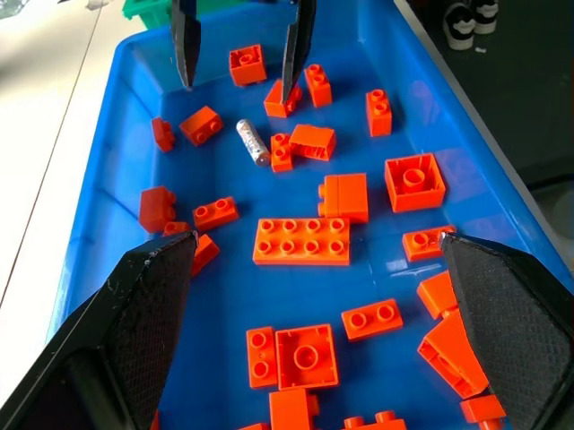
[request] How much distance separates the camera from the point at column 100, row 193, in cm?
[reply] 21
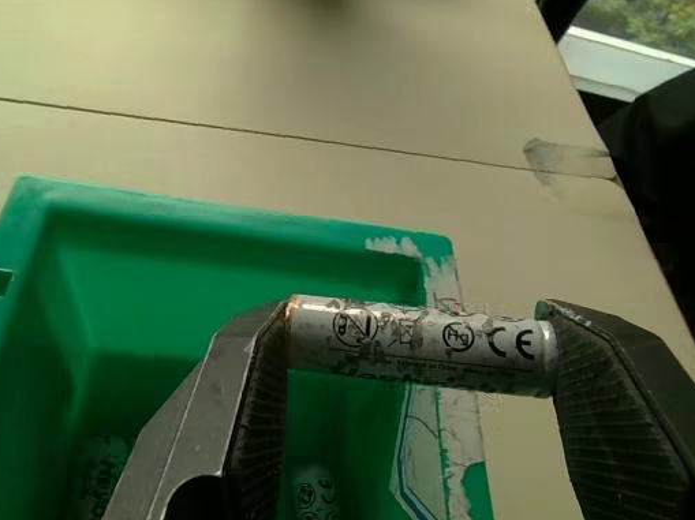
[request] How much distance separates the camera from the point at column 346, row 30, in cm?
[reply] 35
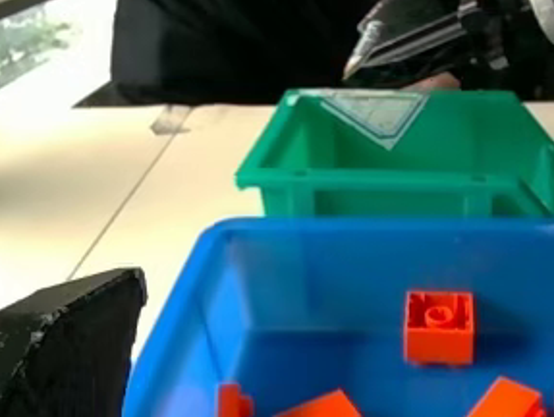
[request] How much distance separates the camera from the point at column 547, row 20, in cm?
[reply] 33
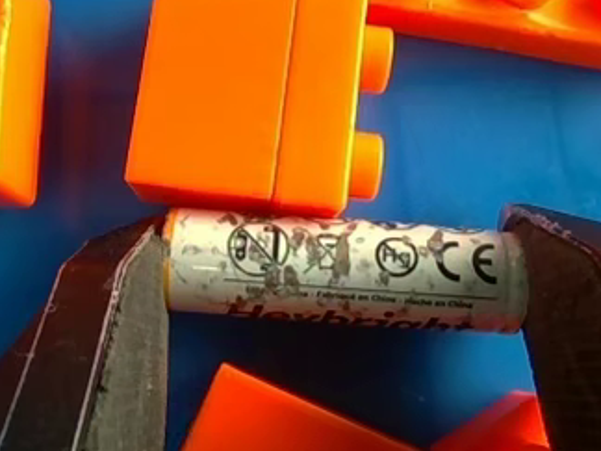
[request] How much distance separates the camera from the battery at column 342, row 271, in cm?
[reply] 9
